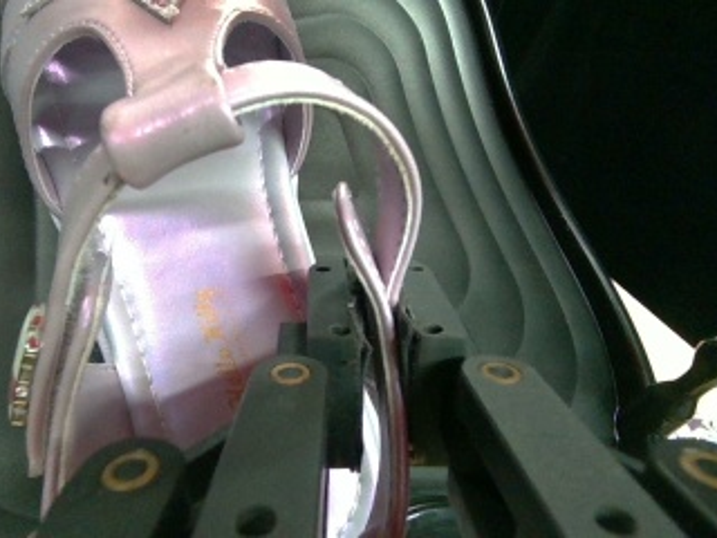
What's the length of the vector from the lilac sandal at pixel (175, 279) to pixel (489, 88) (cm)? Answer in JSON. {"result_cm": 17.6}
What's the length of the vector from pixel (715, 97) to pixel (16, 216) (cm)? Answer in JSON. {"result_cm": 107.8}
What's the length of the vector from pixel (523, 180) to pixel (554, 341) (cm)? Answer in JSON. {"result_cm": 6.9}
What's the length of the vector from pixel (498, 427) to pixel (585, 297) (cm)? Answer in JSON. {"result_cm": 16.0}
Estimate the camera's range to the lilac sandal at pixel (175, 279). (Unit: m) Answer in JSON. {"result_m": 0.105}
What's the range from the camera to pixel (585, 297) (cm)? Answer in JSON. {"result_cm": 20.4}
